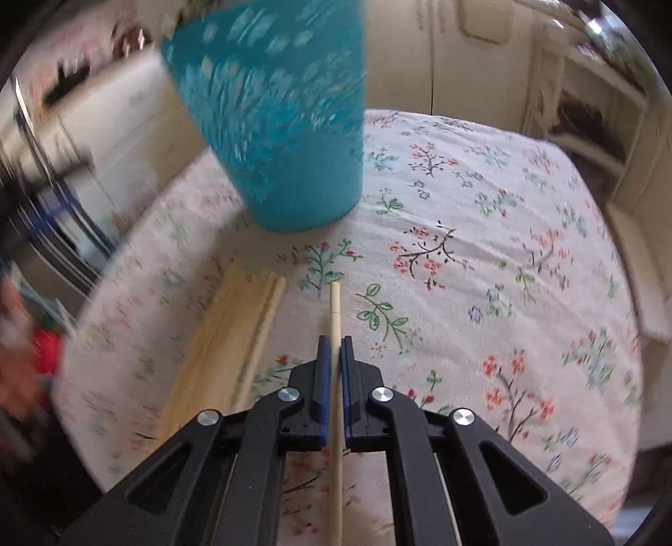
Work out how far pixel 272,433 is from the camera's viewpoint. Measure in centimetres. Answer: I'd say 6.1 cm.
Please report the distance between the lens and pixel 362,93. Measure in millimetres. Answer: Depth: 128 mm.
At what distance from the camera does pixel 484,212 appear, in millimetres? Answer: Around 175 mm.
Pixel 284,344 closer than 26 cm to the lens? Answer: yes
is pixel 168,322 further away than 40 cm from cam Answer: no
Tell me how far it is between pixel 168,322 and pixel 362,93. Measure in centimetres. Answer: 20.6 cm or so.
